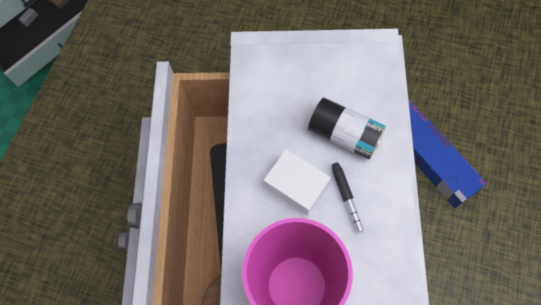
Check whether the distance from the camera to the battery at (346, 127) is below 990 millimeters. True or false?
true
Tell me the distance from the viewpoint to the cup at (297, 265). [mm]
418 millimeters
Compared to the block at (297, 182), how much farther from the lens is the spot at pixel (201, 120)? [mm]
194 millimeters
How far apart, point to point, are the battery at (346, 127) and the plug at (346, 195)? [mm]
57 millimeters
